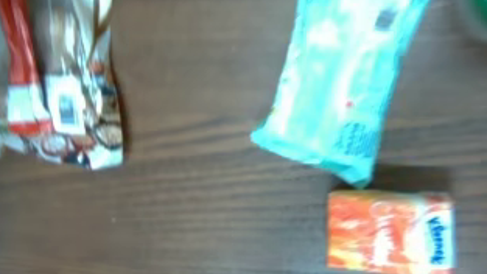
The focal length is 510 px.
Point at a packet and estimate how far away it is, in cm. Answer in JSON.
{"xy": [361, 10], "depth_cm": 30.3}
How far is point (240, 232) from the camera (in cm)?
36.6
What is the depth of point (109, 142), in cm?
36.4
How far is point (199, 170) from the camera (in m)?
0.37
